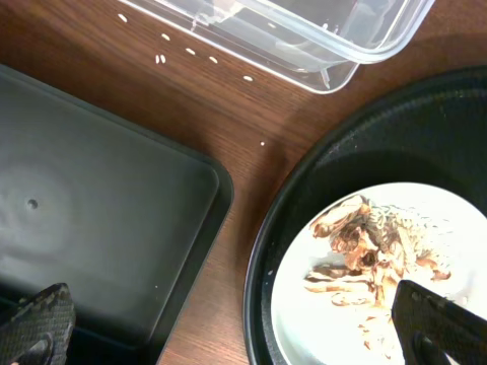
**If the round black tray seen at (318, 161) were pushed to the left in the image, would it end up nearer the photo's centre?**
yes

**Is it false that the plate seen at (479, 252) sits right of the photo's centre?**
no

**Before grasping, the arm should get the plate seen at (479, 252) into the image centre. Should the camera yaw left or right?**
right

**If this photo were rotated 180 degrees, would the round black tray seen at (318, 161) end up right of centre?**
no

